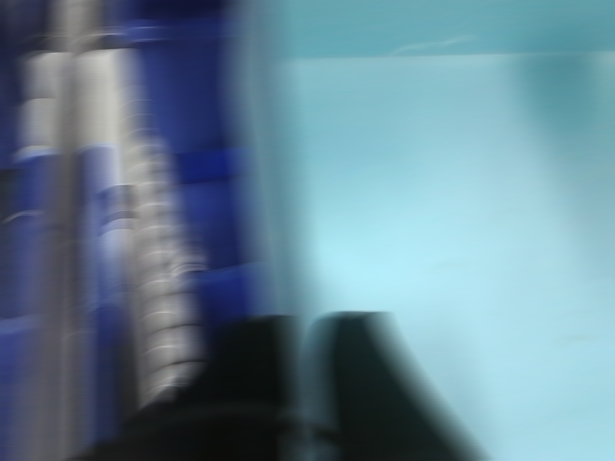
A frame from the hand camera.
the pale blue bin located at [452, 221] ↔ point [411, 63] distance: 79 millimeters
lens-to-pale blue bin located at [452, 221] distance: 217 millimeters
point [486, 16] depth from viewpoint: 216 millimeters
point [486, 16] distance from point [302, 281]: 176 millimeters
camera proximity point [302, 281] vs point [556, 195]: point [302, 281]
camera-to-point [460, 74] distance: 234 millimeters
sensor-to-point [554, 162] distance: 230 millimeters
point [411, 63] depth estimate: 231 millimeters
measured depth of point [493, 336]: 210 millimeters
